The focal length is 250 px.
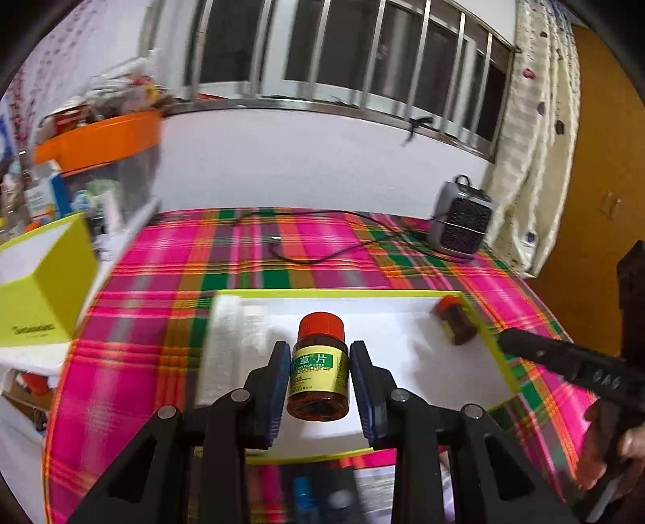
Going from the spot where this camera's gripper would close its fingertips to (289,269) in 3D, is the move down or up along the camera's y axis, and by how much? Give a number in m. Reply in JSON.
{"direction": "up", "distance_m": 0.052}

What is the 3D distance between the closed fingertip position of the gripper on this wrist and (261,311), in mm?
93

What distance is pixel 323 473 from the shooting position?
0.124 meters

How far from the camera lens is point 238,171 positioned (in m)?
0.540

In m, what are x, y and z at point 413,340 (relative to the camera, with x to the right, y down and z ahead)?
(0.100, 0.061, 0.246)

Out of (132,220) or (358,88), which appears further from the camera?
(358,88)

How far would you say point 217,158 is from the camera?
0.505m

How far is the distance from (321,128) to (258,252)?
1.293ft

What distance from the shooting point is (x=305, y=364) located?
108mm

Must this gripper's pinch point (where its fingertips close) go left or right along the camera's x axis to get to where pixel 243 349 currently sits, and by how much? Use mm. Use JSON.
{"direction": "left", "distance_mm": 57}

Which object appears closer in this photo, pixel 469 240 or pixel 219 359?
pixel 219 359

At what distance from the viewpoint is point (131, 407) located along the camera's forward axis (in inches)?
5.68

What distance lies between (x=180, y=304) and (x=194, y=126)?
45.6 centimetres

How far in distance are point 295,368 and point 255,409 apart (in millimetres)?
37

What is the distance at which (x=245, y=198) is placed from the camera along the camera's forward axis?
1.920ft

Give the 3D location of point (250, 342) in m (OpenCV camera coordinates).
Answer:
(-0.053, 0.046, 0.182)

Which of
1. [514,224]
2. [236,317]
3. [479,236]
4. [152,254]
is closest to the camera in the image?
[236,317]

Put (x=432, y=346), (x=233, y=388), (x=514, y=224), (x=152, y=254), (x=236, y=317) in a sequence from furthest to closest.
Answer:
(x=514, y=224) → (x=152, y=254) → (x=432, y=346) → (x=236, y=317) → (x=233, y=388)

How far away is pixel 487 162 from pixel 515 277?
54.1 centimetres

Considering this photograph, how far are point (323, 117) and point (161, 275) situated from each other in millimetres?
507

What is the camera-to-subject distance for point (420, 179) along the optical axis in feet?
2.181

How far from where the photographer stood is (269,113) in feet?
1.551

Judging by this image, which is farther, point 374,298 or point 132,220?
point 132,220

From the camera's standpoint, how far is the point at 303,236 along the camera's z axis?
39.1cm

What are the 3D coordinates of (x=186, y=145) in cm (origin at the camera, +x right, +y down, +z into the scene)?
(-31.7, -32.7, 46.1)

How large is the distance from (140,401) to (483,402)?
1.054 ft

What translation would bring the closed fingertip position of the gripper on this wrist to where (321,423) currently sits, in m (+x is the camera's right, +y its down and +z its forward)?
(0.002, 0.074, 0.039)
